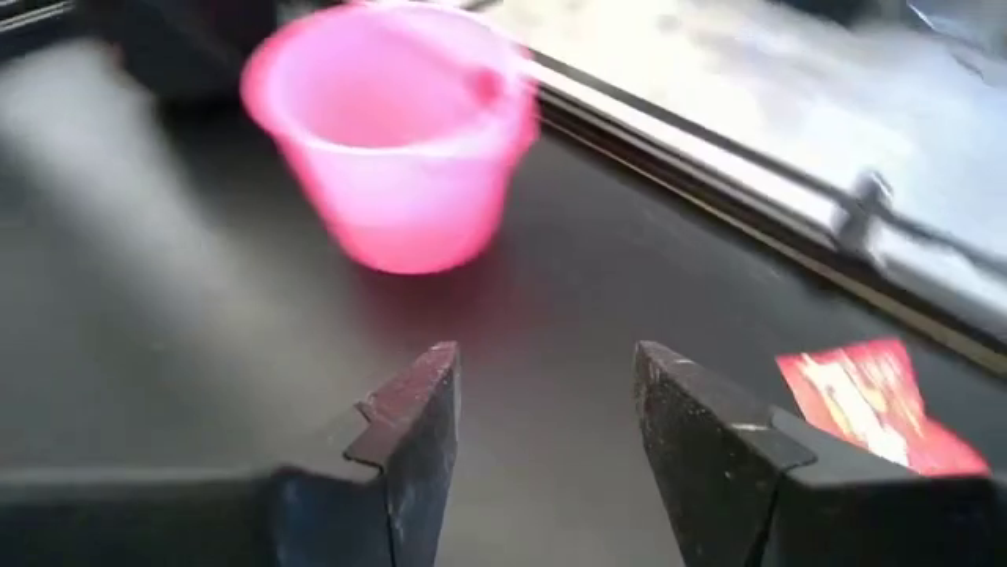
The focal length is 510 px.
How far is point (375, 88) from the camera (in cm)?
33.9
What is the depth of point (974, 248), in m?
0.37
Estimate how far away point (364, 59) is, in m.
0.33
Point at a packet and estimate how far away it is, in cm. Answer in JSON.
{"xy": [864, 403], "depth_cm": 29.5}
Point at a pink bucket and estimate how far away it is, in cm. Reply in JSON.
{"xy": [395, 133], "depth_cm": 36.6}
